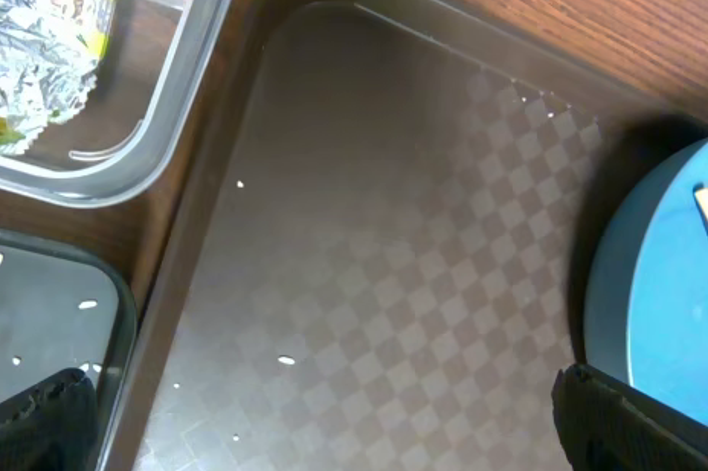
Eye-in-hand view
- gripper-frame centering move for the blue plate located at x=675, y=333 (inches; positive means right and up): (7.6, -4.0)
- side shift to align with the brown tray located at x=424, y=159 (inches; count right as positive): 1.9
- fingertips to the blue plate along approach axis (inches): 5.6
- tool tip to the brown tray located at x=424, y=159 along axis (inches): 5.8
